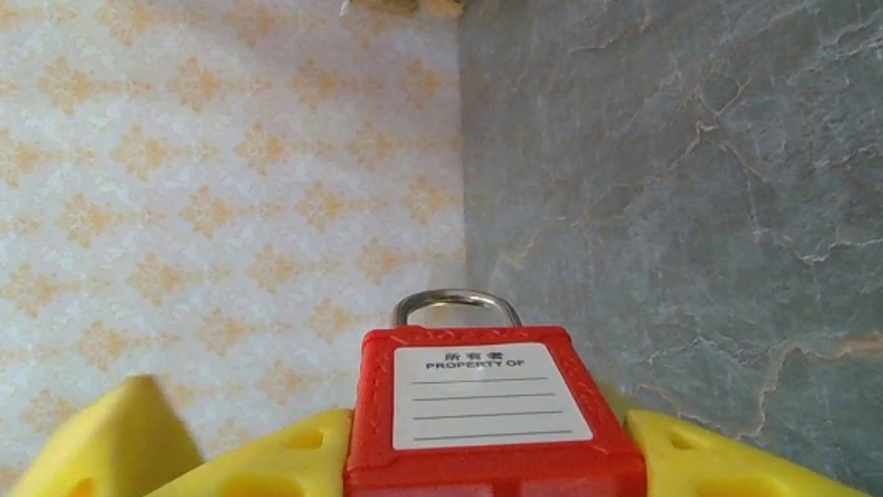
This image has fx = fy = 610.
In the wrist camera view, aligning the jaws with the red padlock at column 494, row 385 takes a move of 0.002m left and 0.011m up.
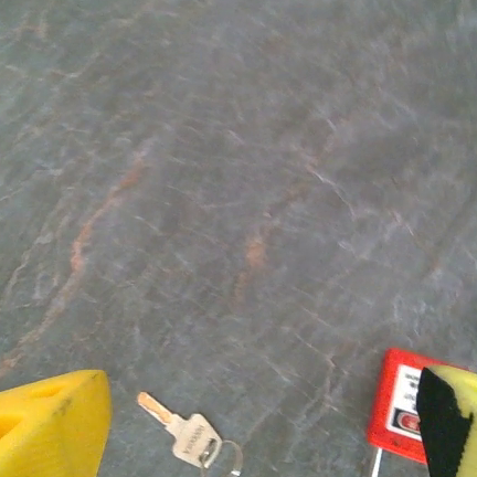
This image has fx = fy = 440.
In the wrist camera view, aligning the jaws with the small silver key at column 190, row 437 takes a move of 0.037m left and 0.123m down.
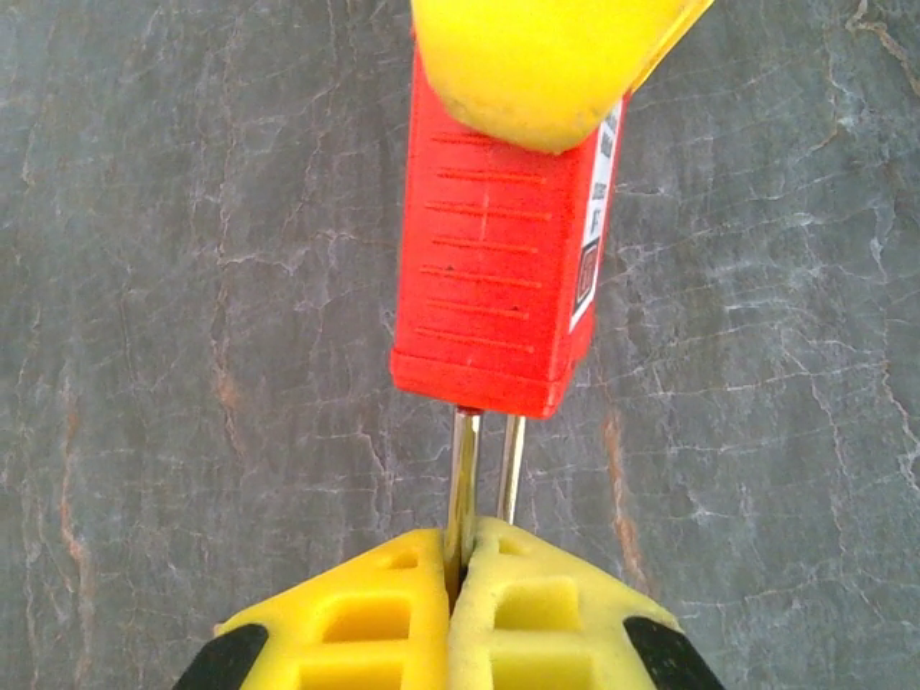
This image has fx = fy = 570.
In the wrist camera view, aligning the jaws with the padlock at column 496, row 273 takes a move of 0.004m right and 0.053m up.
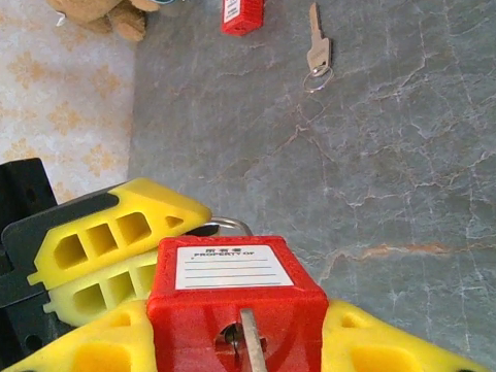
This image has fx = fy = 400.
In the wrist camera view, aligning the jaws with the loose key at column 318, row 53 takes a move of 0.049m right and 0.028m up.
